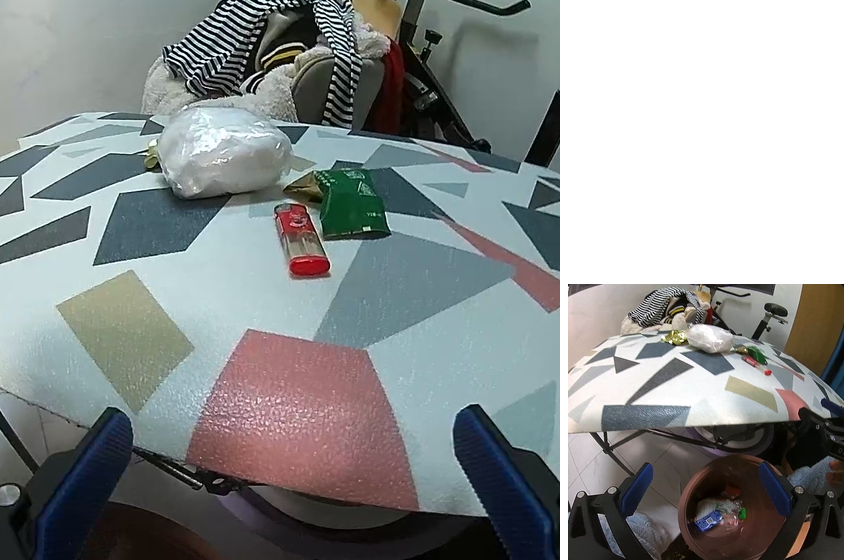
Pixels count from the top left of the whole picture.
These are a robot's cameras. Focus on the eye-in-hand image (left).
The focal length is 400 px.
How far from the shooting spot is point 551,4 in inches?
32.25

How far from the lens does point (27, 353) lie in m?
0.165

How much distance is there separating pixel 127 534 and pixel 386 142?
1.837 ft

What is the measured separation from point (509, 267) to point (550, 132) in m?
0.841

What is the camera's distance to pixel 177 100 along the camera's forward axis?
3.137 feet

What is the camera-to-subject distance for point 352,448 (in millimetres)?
134

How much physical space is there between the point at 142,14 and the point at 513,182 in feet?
3.751

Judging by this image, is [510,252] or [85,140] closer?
[510,252]

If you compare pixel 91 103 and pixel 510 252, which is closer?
pixel 510 252

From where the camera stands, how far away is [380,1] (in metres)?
0.926

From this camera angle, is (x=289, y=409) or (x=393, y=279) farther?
(x=393, y=279)

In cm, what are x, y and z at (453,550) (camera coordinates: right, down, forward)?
(21.6, 33.7, 38.3)

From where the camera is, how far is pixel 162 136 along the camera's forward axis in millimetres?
337

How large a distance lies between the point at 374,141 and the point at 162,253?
1.315ft

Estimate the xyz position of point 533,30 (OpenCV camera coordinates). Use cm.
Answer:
(80.8, -82.8, 91.7)

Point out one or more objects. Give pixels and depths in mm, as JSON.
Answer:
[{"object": "white plastic bag", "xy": [225, 157], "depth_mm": 289}, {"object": "patterned table", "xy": [294, 404], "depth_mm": 149}, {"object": "green packet", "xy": [351, 202], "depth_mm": 268}, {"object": "red lighter", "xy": [302, 239], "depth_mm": 243}]

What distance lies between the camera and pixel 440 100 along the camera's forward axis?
1.060m

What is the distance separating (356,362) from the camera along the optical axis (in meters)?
0.168
